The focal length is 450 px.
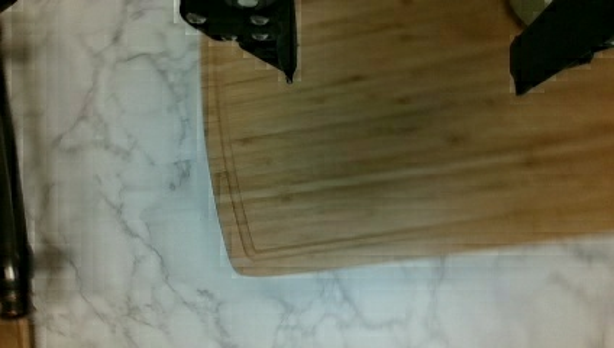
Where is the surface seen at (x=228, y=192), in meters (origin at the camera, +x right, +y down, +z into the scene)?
(-0.079, 0.021, 0.412)

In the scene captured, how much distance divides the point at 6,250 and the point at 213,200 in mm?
168

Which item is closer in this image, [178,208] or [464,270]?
[464,270]

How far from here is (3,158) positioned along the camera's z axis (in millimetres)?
365

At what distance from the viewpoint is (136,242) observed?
1.412ft

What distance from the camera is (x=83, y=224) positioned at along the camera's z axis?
1.446 feet

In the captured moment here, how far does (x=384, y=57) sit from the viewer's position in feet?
1.377

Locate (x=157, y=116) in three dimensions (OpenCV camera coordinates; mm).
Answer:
(-159, -54, 455)

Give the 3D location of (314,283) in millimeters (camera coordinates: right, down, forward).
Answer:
(1, 103, 403)

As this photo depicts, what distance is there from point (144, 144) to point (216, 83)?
0.097 m

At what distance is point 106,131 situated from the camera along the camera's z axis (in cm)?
45.8

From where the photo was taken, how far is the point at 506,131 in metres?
0.391

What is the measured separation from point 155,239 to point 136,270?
3.3cm

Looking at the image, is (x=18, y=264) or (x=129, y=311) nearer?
(x=18, y=264)

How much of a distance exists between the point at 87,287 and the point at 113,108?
180 millimetres

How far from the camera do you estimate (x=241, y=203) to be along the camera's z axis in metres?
0.410

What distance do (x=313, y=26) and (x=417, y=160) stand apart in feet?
0.538

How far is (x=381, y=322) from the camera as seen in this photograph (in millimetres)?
390

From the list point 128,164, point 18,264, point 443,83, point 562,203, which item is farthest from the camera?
point 128,164

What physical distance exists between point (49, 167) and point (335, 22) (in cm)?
32.3

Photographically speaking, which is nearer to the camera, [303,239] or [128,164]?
[303,239]

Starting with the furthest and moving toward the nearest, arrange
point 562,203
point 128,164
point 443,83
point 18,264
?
1. point 128,164
2. point 443,83
3. point 562,203
4. point 18,264

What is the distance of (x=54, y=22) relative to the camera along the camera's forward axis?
0.488 meters
